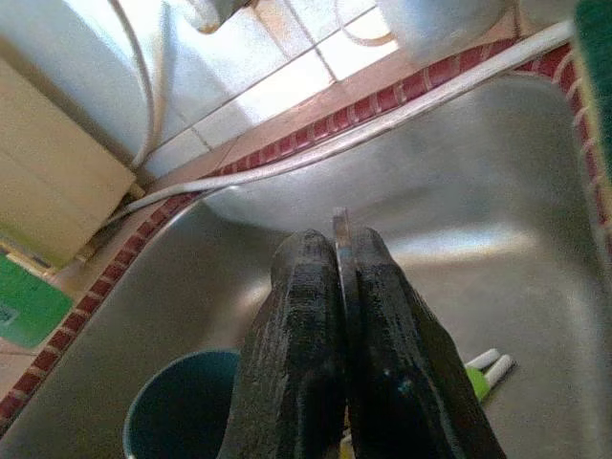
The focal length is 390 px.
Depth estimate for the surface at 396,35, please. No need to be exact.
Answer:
25 centimetres.
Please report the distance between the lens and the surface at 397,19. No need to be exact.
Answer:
24 centimetres.
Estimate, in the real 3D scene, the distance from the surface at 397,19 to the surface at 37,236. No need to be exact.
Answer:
40 centimetres.
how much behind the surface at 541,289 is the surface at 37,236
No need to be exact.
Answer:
15 centimetres.
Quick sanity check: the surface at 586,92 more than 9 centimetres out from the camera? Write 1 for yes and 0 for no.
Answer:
1
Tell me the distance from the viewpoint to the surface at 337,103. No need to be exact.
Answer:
31 centimetres.
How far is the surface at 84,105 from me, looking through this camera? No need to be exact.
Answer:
48 centimetres.
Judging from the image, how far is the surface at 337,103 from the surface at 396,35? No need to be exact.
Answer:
7 centimetres.
